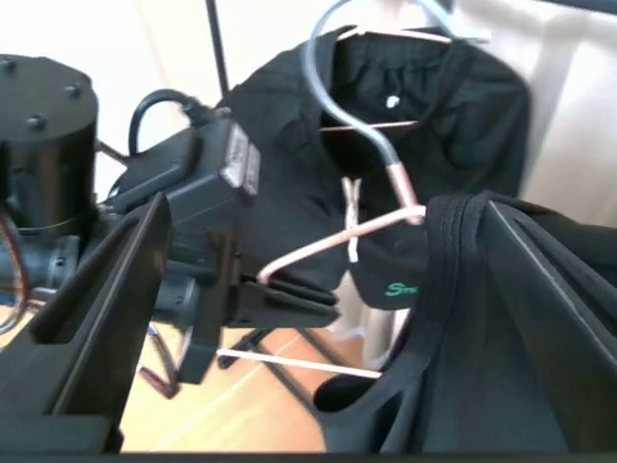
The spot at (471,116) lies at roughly 53 centimeters from the camera.
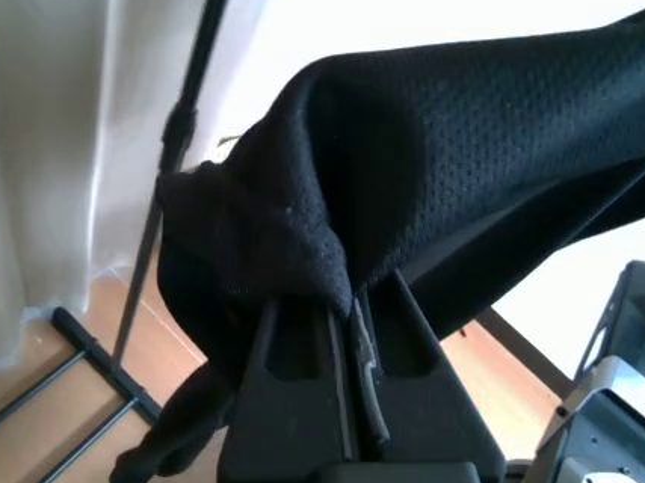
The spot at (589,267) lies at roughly 145 centimeters from the camera.
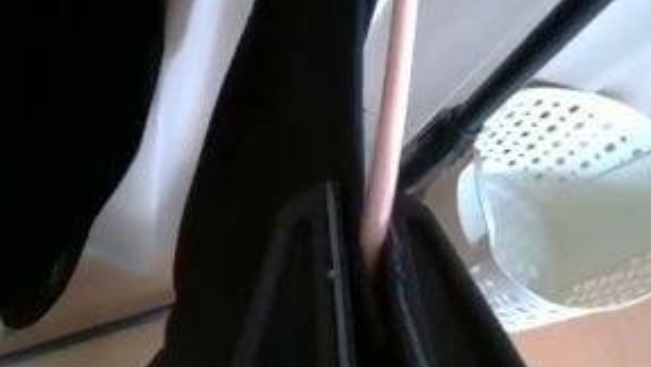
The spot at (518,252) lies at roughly 148 centimeters from the camera.
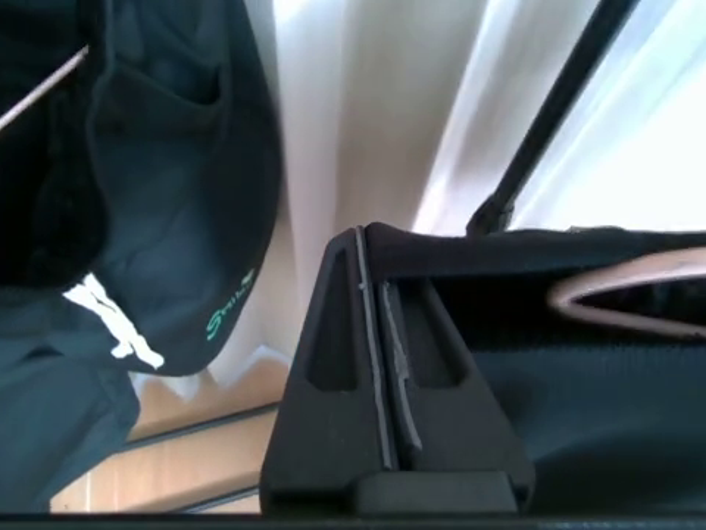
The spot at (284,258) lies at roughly 73 centimeters from the camera.
